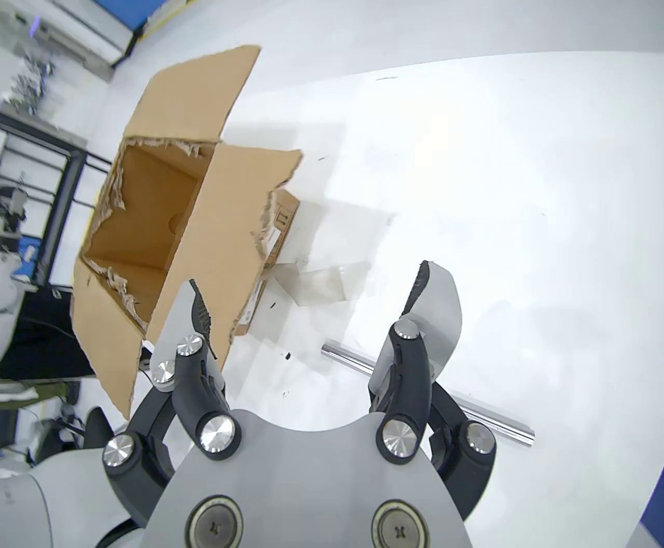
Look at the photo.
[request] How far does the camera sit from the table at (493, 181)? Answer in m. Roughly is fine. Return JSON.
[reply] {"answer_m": 0.27}
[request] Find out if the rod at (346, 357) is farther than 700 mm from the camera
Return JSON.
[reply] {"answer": false}
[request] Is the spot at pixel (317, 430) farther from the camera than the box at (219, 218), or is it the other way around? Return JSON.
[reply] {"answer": "spot at pixel (317, 430)"}
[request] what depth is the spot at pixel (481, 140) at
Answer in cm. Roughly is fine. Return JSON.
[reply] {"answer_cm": 28}
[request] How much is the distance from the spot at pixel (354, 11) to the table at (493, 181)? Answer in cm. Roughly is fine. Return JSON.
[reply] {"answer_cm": 171}
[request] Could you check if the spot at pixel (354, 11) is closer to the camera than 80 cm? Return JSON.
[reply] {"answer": false}
